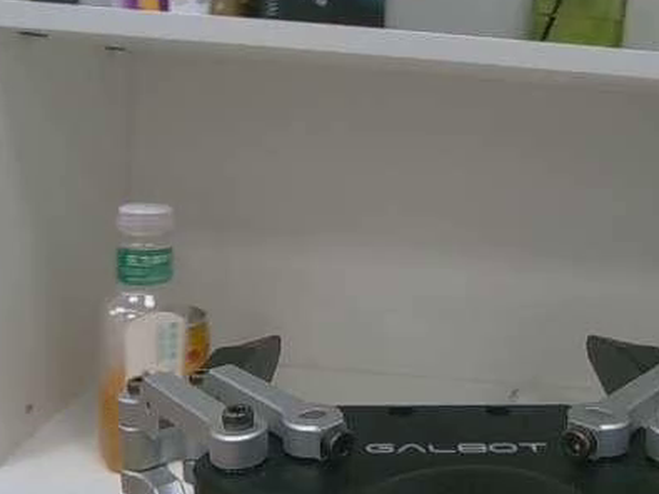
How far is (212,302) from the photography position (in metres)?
0.74

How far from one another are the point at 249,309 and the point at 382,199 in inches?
7.46

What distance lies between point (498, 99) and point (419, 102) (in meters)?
0.08

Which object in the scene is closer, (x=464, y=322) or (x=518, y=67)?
(x=518, y=67)

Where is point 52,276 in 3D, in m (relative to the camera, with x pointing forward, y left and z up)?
(0.587, 0.233, -0.024)

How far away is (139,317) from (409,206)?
0.993 ft

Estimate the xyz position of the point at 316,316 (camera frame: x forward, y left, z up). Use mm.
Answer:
(726, 13, -75)

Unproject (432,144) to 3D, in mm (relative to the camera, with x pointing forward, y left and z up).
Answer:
(669, -108, 106)

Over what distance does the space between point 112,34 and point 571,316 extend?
52.1 cm

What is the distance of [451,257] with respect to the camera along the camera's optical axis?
0.69 metres

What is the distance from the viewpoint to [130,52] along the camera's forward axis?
2.234 feet

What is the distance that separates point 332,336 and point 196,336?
0.17 m

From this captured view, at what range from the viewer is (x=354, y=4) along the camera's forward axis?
1.886 feet

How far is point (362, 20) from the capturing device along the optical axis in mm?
591

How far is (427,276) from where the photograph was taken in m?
0.70

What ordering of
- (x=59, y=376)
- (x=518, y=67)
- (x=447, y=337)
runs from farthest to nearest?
(x=447, y=337), (x=59, y=376), (x=518, y=67)

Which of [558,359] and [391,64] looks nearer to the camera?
[391,64]

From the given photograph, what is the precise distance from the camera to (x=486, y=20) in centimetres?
63.5

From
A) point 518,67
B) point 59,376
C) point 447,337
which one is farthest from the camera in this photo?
point 447,337

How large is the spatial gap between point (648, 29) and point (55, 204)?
582mm

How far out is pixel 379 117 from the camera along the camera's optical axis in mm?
670

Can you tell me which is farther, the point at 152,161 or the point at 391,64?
the point at 152,161

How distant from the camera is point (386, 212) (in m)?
0.69
